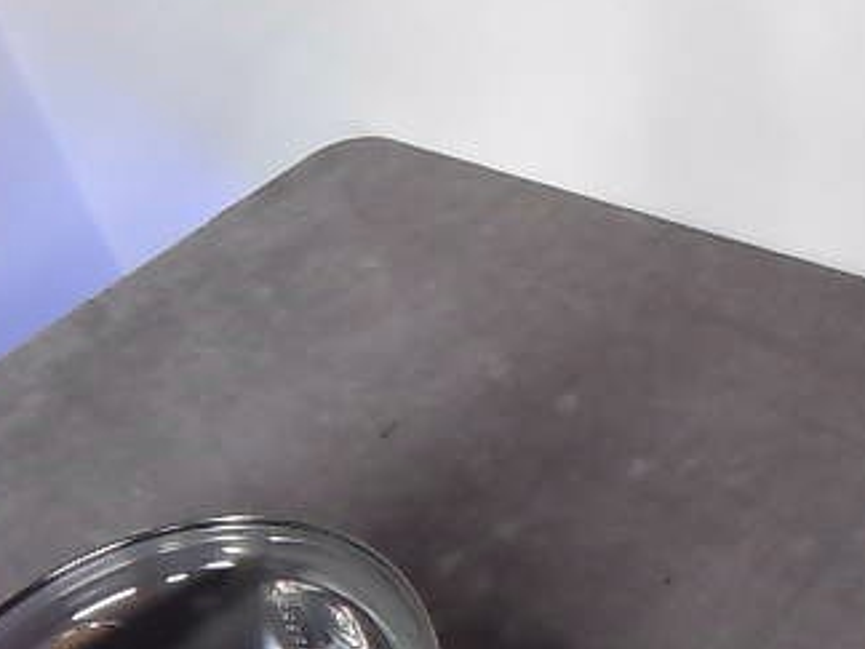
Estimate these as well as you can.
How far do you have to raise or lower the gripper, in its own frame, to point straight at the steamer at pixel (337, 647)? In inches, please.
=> Down 9.9in
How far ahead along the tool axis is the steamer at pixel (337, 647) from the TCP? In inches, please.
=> 13.5in
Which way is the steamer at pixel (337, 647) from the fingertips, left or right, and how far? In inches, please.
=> Left 4.4in
